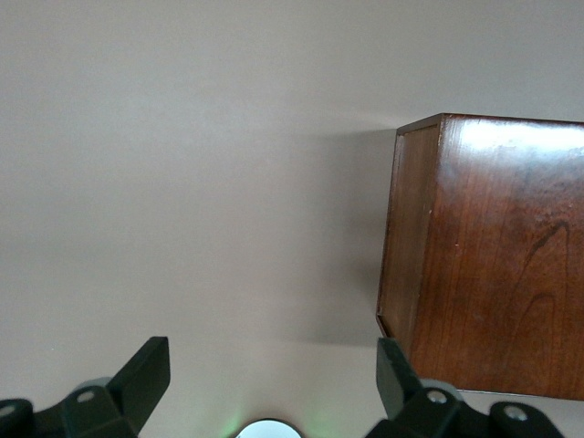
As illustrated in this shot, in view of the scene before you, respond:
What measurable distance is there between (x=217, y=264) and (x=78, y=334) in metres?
0.32

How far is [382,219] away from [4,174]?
0.70 meters

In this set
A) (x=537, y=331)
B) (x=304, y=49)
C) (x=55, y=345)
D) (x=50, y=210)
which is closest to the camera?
(x=537, y=331)

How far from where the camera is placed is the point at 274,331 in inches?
26.73

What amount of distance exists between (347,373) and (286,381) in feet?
0.40

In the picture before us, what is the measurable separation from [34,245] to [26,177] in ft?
0.42

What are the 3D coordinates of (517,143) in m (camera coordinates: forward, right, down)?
(0.403, 0.257, -0.091)

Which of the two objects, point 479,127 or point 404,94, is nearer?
point 479,127

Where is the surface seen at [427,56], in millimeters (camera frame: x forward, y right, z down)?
(587, 222, -279)

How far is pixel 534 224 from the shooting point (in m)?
0.42

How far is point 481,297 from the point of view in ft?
1.43

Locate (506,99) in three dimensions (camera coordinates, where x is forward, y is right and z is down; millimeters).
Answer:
(594, 359, -210)

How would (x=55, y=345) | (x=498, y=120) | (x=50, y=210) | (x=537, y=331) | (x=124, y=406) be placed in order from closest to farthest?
(x=124, y=406) < (x=498, y=120) < (x=537, y=331) < (x=50, y=210) < (x=55, y=345)

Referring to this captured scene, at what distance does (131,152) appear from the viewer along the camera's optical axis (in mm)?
631

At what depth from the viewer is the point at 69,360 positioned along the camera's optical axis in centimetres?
70.4

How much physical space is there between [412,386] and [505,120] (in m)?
0.39

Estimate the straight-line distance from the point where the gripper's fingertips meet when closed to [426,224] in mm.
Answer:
321

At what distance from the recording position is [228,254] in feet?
2.15

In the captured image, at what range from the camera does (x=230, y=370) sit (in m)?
0.70

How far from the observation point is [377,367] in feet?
0.50

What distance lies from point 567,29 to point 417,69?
0.24 meters

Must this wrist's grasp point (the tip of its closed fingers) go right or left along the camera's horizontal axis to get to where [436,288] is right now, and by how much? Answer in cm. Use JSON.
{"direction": "right", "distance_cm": 18.5}

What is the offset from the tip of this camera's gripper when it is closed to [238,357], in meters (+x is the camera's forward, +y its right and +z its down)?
(0.526, -0.100, 0.201)

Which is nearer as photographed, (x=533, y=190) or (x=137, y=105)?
(x=533, y=190)

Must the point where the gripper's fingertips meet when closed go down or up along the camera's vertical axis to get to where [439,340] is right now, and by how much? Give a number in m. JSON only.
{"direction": "down", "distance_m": 0.087}

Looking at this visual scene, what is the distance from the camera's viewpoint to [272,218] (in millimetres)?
642
